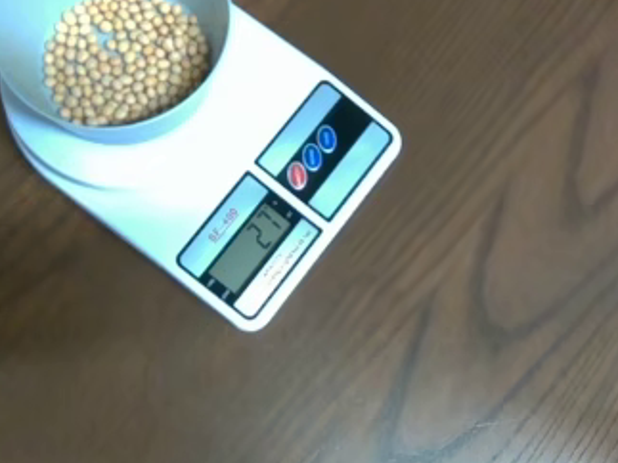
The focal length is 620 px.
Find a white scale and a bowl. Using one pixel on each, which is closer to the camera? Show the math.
White scale: pixel (230, 198), depth ≈ 35.4 cm
Bowl: pixel (18, 8), depth ≈ 31.6 cm
Compare the depths: 31.6 < 35.4
Closer to the camera: bowl
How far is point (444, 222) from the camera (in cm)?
38.1
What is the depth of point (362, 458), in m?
0.35
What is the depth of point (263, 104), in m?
0.36
